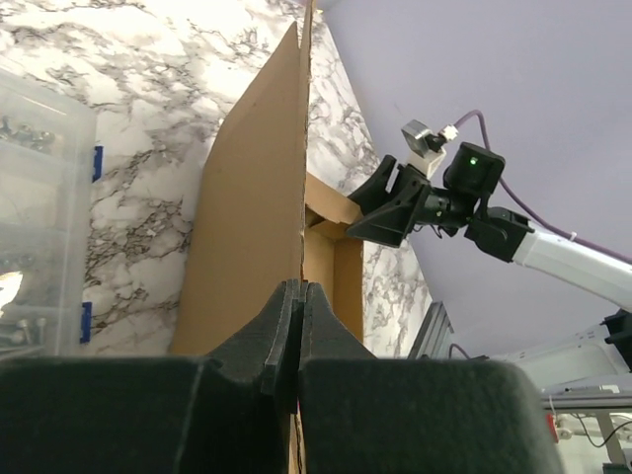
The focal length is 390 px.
**Question:** Does point <474, 405> appear closer to the camera than point <85, 143> in this picture?
**Answer:** Yes

**Question:** What depth does the camera see point <436, 96> at? Reply in plain English.
**Answer:** Point <436, 96> sits about 83.0 cm away.

**Question:** How much distance separates the camera from point <410, 33>? Reply in plain English.
**Answer:** Approximately 81.1 cm.

**Question:** Can you tell how far point <566, 29> is from the camera? Reply in plain English.
**Answer:** Its depth is about 69.8 cm.

**Question:** how far away is point <366, 188> from the camera in this shot
Reply in plain English.
**Answer:** 56.7 cm or so.

